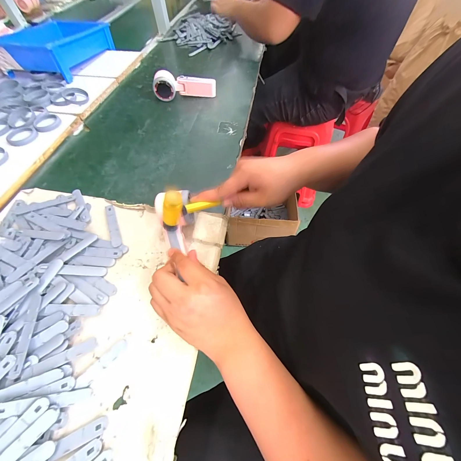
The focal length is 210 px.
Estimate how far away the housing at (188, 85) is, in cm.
57.6
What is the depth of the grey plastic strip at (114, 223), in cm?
36.7
